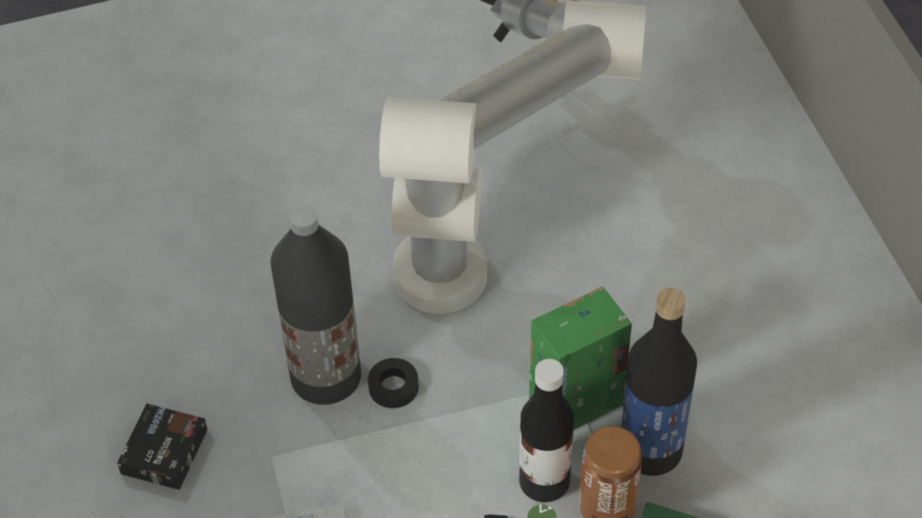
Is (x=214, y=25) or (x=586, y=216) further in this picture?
(x=214, y=25)

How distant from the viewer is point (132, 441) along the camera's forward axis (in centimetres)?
203.5

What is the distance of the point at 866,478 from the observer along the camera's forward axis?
202.0 cm

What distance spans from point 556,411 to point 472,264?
0.352 m

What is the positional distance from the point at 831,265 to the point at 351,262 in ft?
2.027

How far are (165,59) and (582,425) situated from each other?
841 millimetres

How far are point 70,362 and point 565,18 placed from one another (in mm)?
744

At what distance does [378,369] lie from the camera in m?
2.102

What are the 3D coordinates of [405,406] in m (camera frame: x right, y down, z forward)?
(-0.068, 0.179, 2.092)

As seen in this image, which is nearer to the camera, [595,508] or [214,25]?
[595,508]

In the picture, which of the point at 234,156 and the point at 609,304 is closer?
the point at 609,304

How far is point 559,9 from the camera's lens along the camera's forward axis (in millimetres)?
2171

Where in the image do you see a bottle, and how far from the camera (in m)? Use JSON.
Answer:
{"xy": [660, 386], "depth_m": 1.878}

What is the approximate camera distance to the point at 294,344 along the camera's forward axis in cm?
200.5

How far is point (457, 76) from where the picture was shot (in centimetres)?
242.5

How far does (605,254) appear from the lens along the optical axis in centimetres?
222.8

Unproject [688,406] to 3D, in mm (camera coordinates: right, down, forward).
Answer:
(257, 167, 1944)

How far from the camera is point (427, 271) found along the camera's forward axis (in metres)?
2.147
